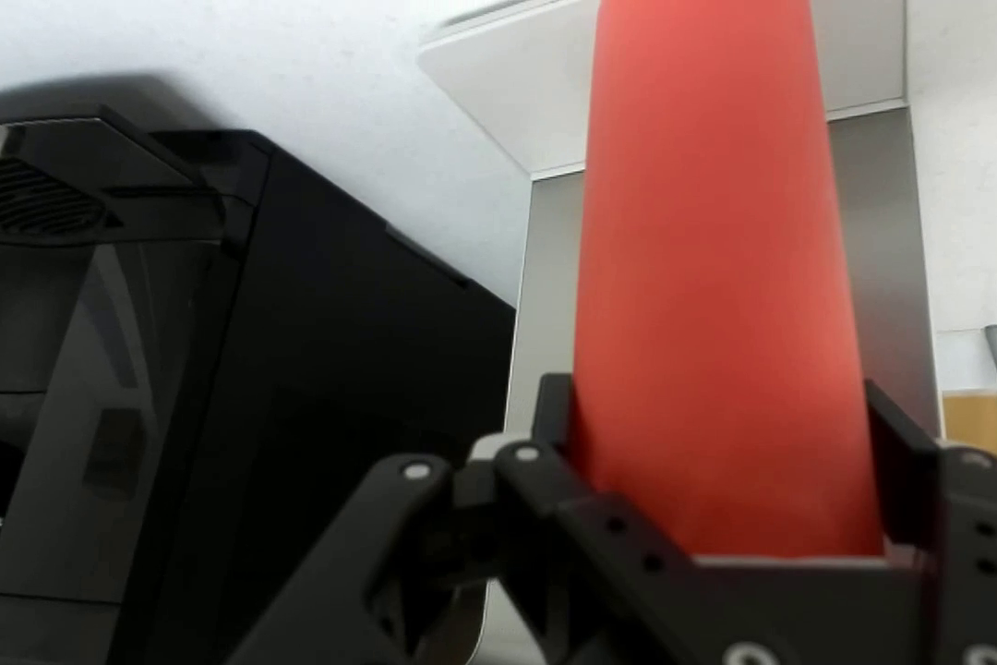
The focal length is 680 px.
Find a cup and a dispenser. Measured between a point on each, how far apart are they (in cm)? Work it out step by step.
Cup: pixel (714, 259), depth: about 14.0 cm
Dispenser: pixel (548, 305), depth: about 32.5 cm
Difference in the image plane: about 4.5 cm
Depth difference = 32.5 - 14.0 = 18.5 cm
Distance = sqrt(difference in the image plane^2 + depth difference^2) = sqrt(4.5^2 + 18.5^2) = 19.0 cm
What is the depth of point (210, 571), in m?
0.322
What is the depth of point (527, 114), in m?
0.297
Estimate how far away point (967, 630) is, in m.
0.073
